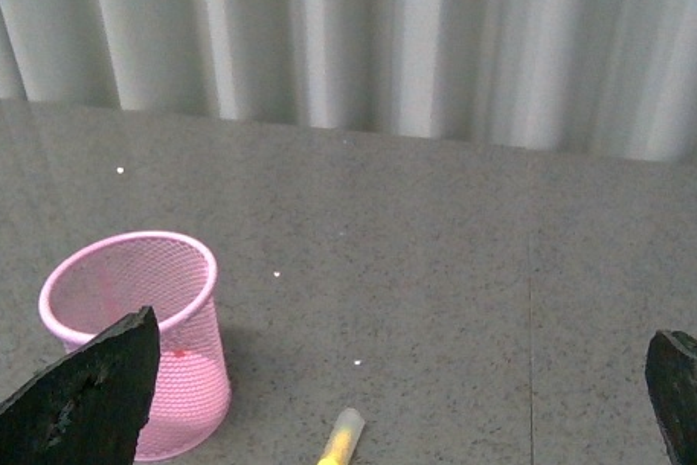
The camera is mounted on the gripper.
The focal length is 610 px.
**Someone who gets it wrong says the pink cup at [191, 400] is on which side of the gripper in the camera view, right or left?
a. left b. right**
b

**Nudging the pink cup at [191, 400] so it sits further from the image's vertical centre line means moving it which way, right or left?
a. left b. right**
a

